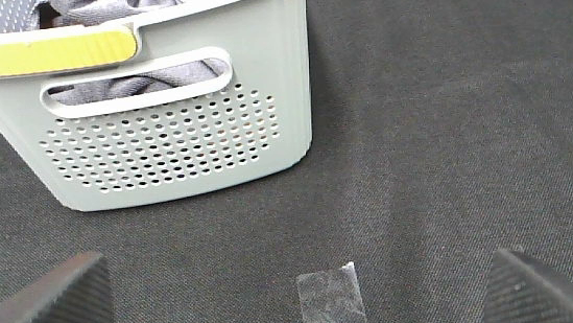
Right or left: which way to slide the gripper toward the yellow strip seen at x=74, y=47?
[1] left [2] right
1
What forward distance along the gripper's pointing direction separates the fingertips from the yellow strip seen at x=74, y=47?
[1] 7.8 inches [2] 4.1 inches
1
